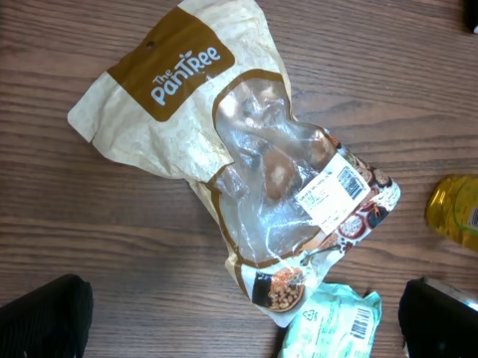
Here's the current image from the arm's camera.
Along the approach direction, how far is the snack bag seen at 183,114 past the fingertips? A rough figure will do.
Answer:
Around 13 cm
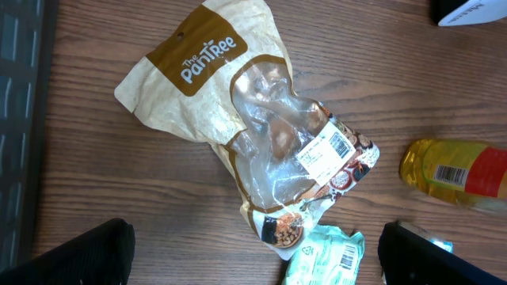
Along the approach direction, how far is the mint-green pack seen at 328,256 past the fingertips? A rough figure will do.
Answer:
Around 11 cm
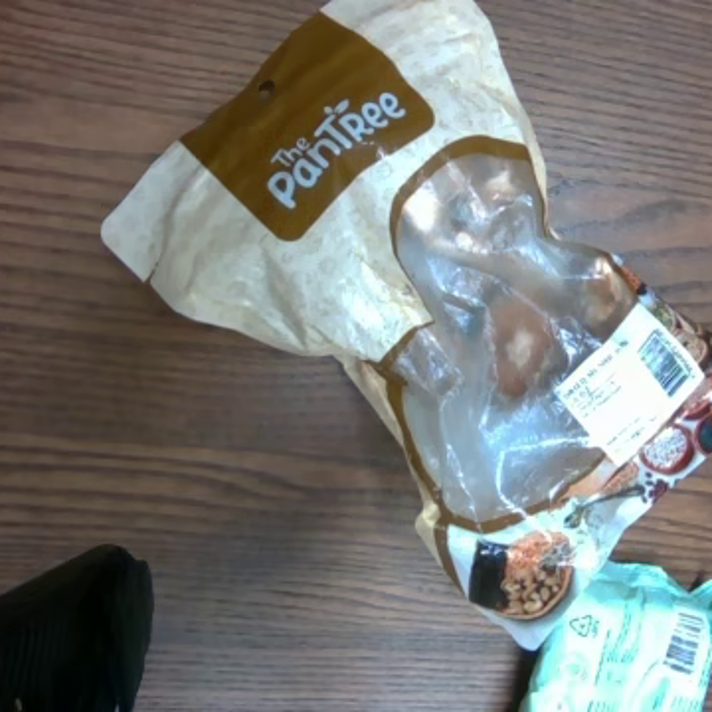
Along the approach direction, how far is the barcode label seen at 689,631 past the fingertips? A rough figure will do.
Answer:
Around 12 cm
